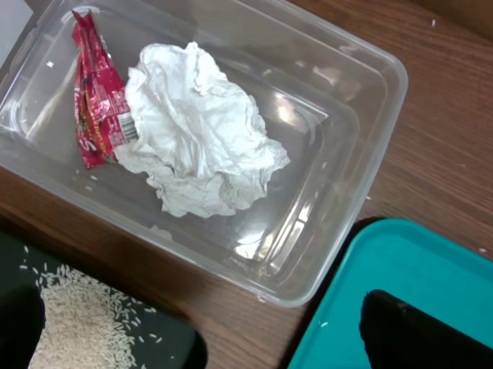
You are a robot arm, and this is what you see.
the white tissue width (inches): 5
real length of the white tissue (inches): 6
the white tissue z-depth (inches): 11
